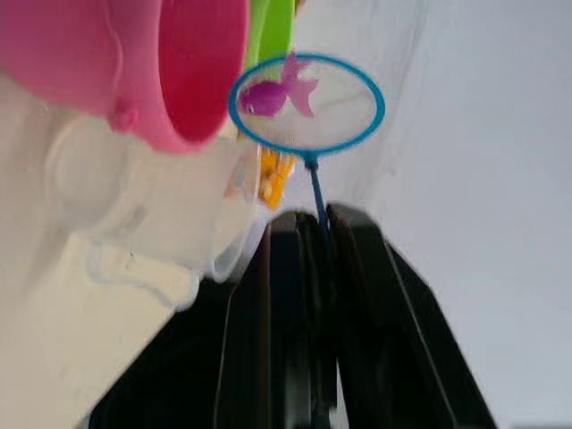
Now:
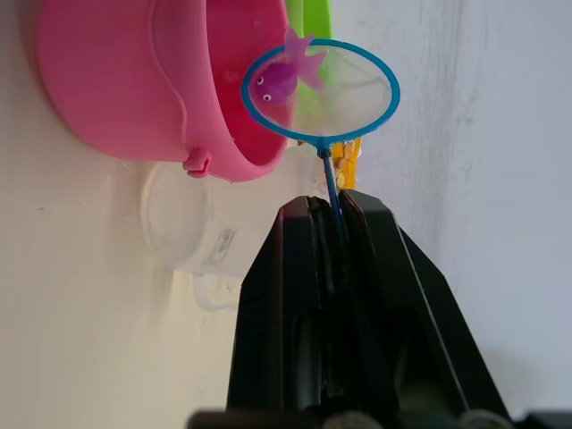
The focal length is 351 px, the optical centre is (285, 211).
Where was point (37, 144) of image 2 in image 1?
out of view
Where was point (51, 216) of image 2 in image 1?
out of view
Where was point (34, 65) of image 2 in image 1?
out of view
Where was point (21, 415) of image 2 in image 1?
out of view
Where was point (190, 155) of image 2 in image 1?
moved
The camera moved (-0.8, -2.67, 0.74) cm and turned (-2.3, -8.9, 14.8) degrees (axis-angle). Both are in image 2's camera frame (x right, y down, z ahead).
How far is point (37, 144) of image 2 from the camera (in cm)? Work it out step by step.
Match in image 1: out of view, so can't triangulate
Depth ≈ 15.7 cm
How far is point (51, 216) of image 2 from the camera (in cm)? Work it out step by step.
Match in image 1: out of view, so can't triangulate
Depth ≈ 16.8 cm
